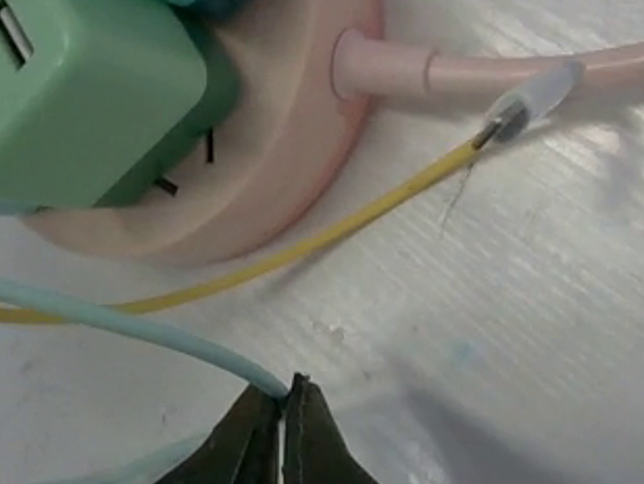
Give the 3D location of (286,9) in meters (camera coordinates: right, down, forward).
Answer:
(-0.007, -0.043, 0.157)

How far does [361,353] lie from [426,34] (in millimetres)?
69

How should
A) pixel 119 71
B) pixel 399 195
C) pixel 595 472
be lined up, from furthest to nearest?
pixel 399 195 > pixel 595 472 > pixel 119 71

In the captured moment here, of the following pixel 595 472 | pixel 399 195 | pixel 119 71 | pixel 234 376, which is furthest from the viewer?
pixel 234 376

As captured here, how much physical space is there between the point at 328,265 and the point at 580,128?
0.060 metres

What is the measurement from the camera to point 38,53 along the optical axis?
0.127 metres

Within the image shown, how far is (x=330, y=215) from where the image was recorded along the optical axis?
183mm

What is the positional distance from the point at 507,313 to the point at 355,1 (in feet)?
0.227

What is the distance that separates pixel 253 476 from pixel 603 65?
101 millimetres

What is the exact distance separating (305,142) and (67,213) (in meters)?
0.058

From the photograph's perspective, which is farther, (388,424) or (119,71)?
(388,424)

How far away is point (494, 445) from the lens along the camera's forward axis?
16.3 centimetres

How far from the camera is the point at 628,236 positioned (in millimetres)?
153

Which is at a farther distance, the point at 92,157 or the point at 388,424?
the point at 388,424

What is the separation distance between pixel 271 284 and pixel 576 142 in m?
0.074

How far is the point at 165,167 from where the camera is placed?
0.168 meters

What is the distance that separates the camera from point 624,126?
0.505ft

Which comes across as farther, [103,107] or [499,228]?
[499,228]

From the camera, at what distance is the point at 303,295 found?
0.186 meters

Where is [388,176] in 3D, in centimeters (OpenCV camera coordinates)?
(1.4, -1.4, 17.7)

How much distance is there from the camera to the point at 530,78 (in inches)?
5.97

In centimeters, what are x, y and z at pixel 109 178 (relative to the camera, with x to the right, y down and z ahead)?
(-4.0, -1.2, 15.6)

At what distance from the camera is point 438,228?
0.171 m
